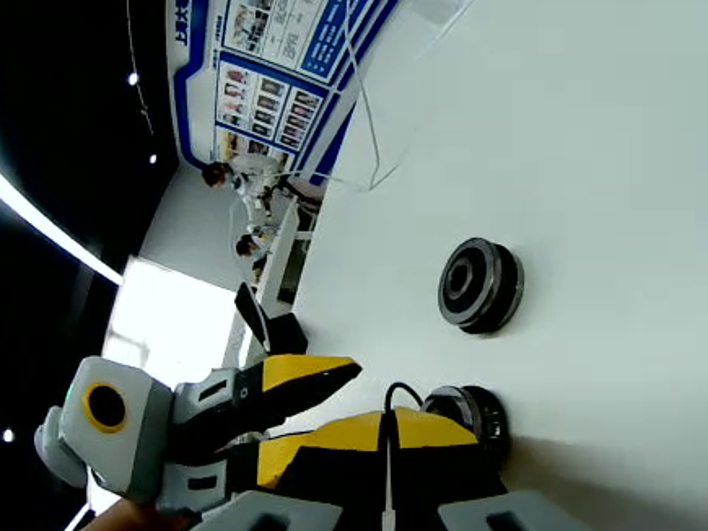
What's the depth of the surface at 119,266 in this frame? 365.7cm
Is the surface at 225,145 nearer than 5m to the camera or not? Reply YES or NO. YES
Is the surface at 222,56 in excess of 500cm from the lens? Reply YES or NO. NO
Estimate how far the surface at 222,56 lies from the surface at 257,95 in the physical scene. 54.6cm
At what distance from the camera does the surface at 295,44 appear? 225.5cm
